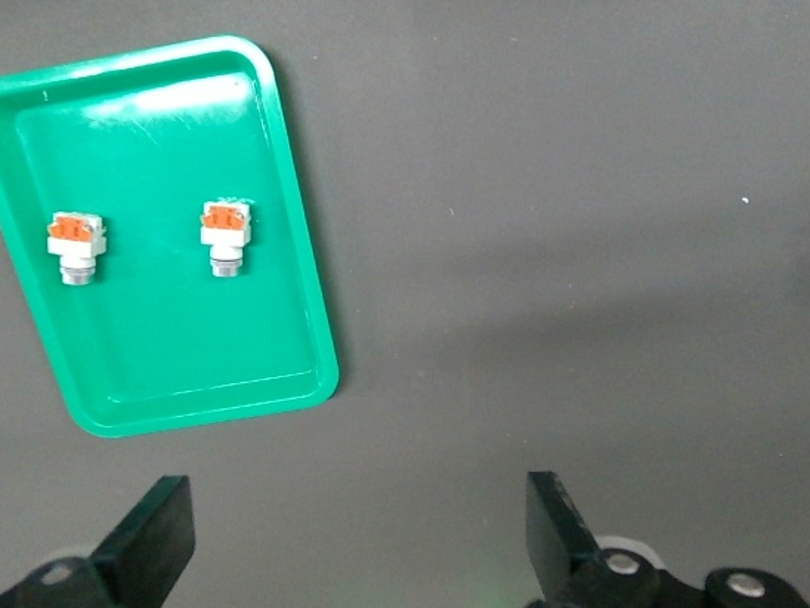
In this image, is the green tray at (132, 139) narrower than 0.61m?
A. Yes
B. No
A
